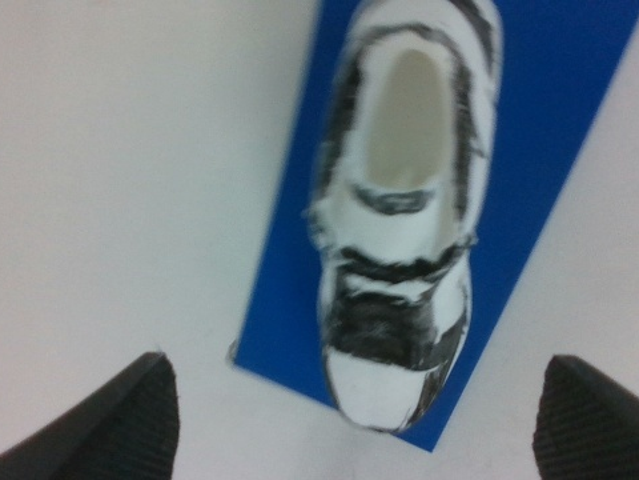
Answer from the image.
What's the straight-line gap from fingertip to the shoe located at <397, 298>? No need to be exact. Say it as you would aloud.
Eight centimetres.
